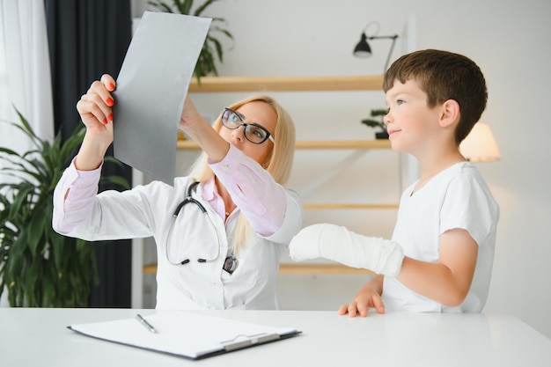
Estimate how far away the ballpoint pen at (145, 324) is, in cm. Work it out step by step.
Edges: (136, 314), (156, 333)
True span across the line of sight ~ 4.4 cm
Apparent span = sqrt((156 - 136)**2 + (333 - 314)**2) = 28 px
Focal length ~ 590 px
Distance from the camera = focal length * true span / apparent span = 590 * 4.4 / 28 = 92.7 cm
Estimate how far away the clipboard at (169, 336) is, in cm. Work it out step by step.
Edges: (68, 327), (299, 333)
True span across the line of sight ~ 35.1 cm
Apparent span = sqrt((299 - 68)**2 + (333 - 327)**2) = 231 px
Distance from the camera = focal length * true span / apparent span = 590 * 35.1 / 231 = 89.6 cm
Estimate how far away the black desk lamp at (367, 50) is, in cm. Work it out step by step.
Edges: (377, 21), (358, 57)
True span across the line of sight ~ 23.4 cm
Apparent span = sqrt((377 - 358)**2 + (57 - 21)**2) = 41 px
Distance from the camera = focal length * true span / apparent span = 590 * 23.4 / 41 = 336.7 cm
